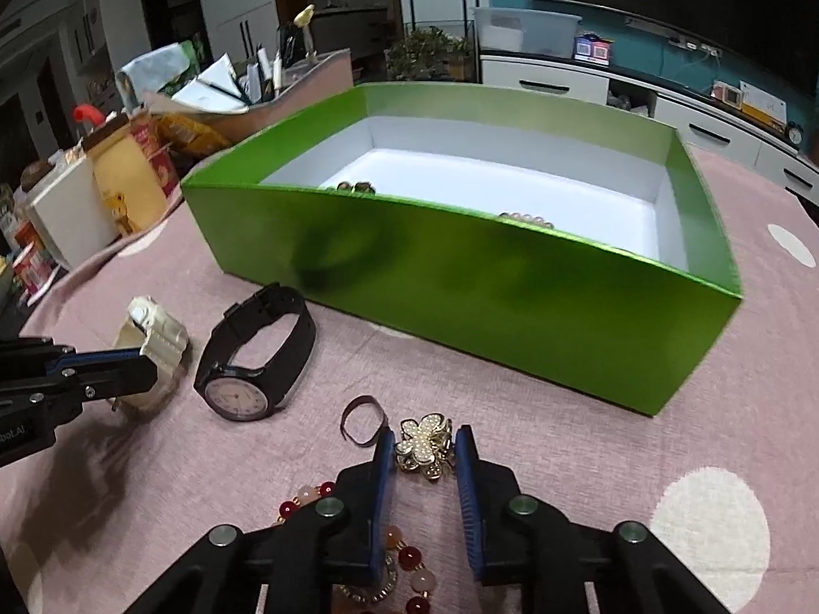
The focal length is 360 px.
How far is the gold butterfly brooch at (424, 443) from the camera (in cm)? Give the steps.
Actual span ≈ 2.3 cm
Edge pixels: (424, 415), (424, 476)
Span in the image = 476 − 415 = 61 px
Depth = focal length × actual span ÷ span in the image = 360 × 2.3 ÷ 61 = 13.6 cm
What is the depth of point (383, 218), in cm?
12.2
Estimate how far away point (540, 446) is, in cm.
13.4
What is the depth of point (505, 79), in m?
1.335
